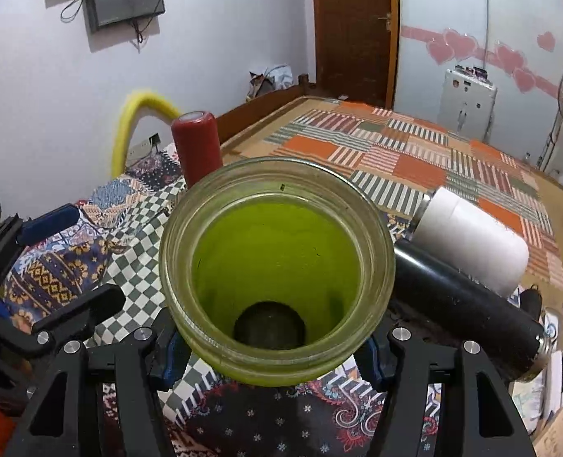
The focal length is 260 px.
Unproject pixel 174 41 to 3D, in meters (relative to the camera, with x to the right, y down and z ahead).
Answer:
(-0.575, -1.024, 1.032)

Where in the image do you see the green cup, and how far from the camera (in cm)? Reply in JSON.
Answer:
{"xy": [277, 266], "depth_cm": 11.6}

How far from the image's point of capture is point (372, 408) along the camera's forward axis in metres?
0.157

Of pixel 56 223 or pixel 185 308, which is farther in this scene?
pixel 56 223

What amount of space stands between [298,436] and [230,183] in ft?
0.604

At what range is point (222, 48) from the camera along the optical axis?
1.347 metres

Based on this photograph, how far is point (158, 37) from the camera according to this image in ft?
3.070

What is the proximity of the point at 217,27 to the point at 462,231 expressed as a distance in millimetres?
1740

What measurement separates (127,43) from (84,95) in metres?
0.330

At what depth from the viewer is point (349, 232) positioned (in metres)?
0.087

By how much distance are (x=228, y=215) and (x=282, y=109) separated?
1.157 m

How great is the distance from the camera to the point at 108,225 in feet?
1.351

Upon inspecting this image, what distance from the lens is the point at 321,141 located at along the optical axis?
2.853 ft

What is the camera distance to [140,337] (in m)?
0.069

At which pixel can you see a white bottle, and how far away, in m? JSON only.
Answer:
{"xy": [471, 245], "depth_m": 0.188}

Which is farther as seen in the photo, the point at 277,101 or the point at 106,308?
the point at 277,101

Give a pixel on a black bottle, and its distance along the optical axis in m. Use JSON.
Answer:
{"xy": [463, 307], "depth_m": 0.158}

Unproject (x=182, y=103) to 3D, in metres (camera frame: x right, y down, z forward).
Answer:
(-0.571, -0.731, 1.286)

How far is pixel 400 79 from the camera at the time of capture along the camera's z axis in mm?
1578

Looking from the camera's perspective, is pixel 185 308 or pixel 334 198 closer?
pixel 185 308
